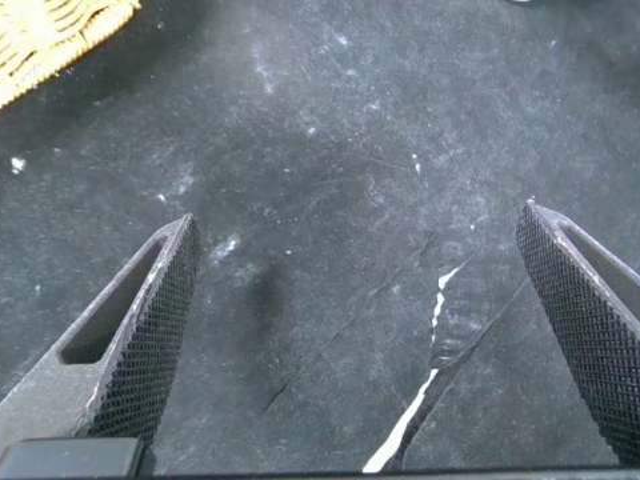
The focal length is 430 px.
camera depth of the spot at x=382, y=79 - 22 centimetres.
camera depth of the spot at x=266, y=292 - 19 centimetres.
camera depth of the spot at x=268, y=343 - 18 centimetres.
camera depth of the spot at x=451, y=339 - 20 centimetres.
